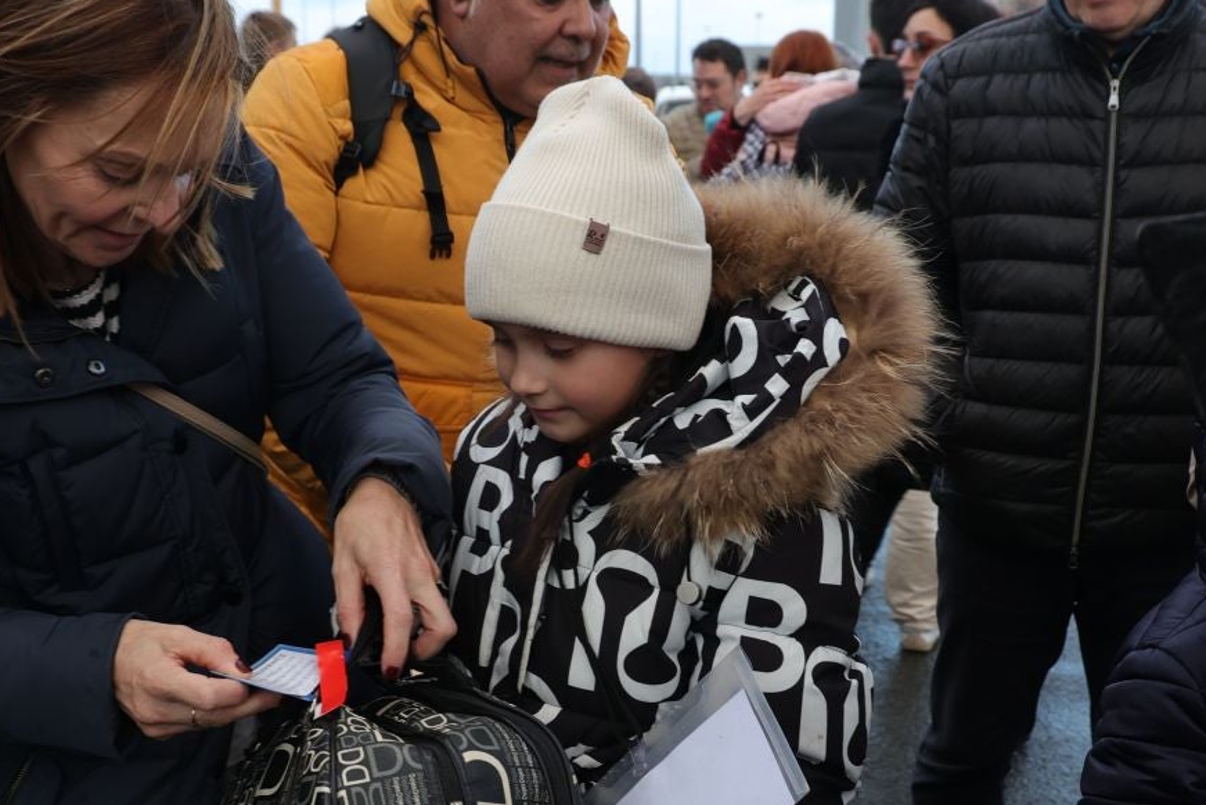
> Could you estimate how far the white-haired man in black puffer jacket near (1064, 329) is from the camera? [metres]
Around 2.590 metres.
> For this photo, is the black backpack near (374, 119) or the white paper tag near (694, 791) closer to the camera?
The white paper tag.
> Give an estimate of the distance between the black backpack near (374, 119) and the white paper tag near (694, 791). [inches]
Around 45.5 inches.
